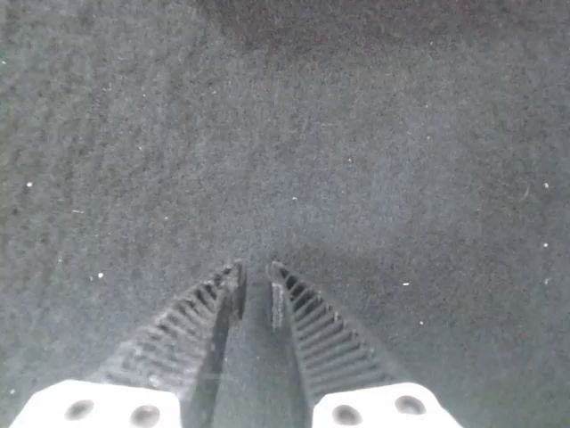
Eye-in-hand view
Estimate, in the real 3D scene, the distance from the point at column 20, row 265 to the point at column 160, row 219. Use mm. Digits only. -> 48
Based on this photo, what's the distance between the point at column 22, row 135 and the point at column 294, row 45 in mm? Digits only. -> 98
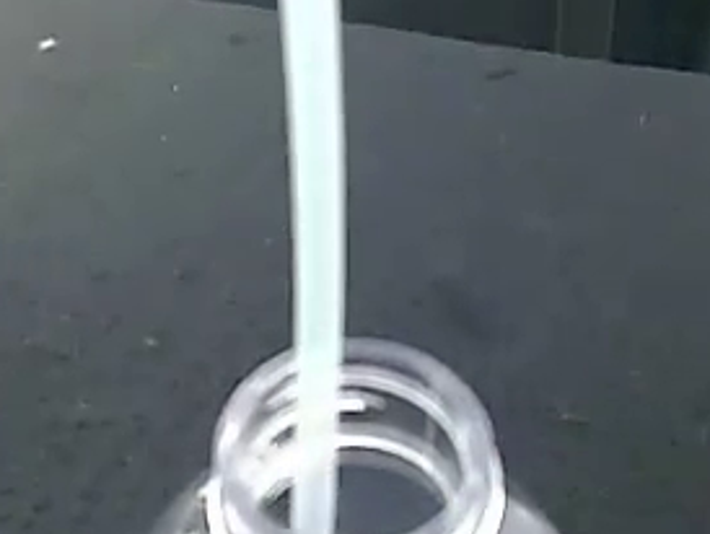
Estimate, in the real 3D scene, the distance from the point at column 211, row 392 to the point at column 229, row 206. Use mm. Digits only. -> 80
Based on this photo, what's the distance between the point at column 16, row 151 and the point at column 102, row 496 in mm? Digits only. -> 159
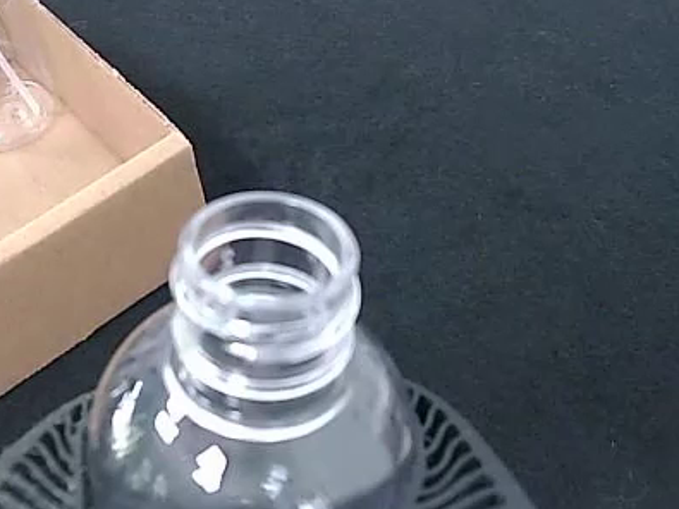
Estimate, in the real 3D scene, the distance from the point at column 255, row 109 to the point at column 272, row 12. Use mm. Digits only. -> 52
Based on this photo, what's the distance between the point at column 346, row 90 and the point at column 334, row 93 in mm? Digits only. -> 5
